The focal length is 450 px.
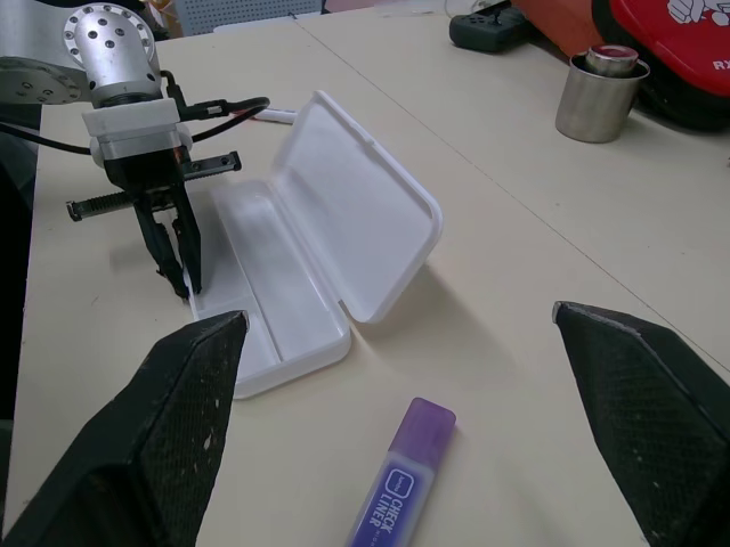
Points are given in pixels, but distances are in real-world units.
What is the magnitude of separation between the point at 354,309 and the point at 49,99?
25.9 cm

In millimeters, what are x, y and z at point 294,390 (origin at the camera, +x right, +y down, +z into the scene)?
(-38, 68, 263)

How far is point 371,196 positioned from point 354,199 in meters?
0.018

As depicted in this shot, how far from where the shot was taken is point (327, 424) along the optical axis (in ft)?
0.814

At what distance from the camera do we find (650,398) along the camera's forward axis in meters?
0.070

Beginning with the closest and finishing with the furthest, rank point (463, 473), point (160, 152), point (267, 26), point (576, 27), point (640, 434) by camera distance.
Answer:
point (640, 434) < point (463, 473) < point (160, 152) < point (576, 27) < point (267, 26)

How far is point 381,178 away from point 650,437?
9.18 inches

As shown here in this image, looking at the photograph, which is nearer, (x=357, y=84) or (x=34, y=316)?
(x=34, y=316)

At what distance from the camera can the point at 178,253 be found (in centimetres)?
34.2

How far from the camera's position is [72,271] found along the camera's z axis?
33.6cm

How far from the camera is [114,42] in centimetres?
29.2

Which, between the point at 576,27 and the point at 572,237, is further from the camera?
the point at 576,27

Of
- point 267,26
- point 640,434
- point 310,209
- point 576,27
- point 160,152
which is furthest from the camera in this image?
point 267,26

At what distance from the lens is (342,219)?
31.1cm

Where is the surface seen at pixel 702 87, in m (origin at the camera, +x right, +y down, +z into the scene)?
(0.340, -0.186, 0.442)

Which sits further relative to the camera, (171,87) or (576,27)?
(576,27)

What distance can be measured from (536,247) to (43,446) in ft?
1.151

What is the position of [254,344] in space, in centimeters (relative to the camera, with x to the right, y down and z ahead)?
(-6.6, 4.4, 28.2)

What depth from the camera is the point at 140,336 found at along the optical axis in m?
0.292

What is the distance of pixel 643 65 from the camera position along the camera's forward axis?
1.461 feet

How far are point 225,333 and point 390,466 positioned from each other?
15.4 cm

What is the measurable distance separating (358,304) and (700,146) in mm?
424

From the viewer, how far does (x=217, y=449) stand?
0.271 feet
